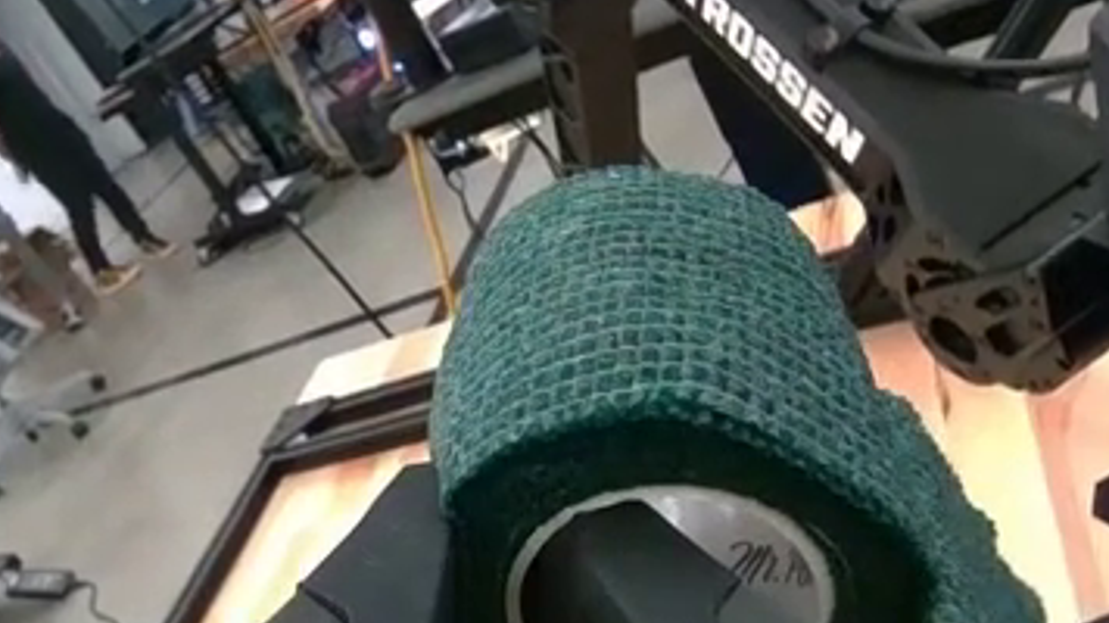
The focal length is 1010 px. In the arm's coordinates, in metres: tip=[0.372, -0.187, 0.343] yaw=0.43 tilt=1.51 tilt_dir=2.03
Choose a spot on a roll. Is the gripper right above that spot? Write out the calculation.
Roll: pixel (649, 428)
Spot straight below the gripper: (500, 506)
Gap right in the image ~ 0.018 m
Gap up in the image ~ -0.017 m (measured parallel to the ground, though from here the point appears above the landing spot)
Image right, in the arm's axes = (cos(yaw), sin(yaw)) = (cos(0.43), sin(0.43)) = (0.909, 0.417)
Image up, in the arm's axes = (-sin(yaw), cos(yaw)) = (-0.417, 0.909)
Move = gap right * image right + gap up * image up = 0.018 * (0.909, 0.417) + (-0.017) * (-0.417, 0.909) = (0.023, -0.008) m
Goal = tip + move = (0.372, -0.187) + (0.023, -0.008) = (0.395, -0.195) m
Distance to move = sqrt(0.023**2 + (-0.008)**2) = 0.024 m
Lined up (within 0.02 m)? 0.024 >= 0.02, so no
